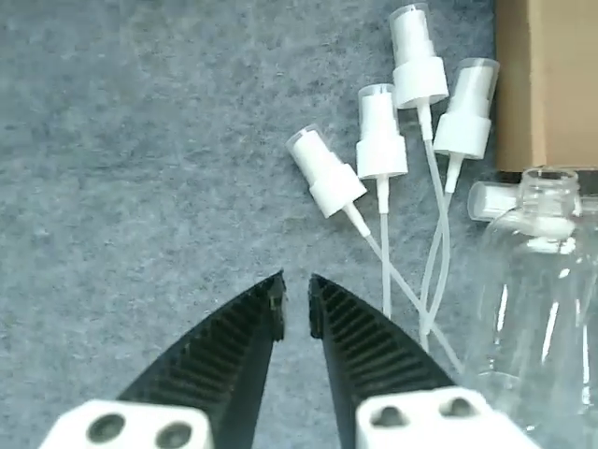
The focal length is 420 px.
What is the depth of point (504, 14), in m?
0.180
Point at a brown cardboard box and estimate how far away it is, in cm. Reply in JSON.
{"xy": [543, 103], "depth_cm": 16.3}
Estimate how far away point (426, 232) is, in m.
0.212
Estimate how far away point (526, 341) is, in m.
0.212
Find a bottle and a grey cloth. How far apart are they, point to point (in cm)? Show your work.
Bottle: pixel (524, 360), depth ≈ 21.3 cm
Grey cloth: pixel (154, 195), depth ≈ 22.4 cm
Gap across the image ≈ 20.7 cm
Depth gap = 22.4 - 21.3 = 1.1 cm
Total distance = sqrt(gap across the image^2 + depth gap^2) = sqrt(20.7^2 + 1.1^2) = 20.7 cm
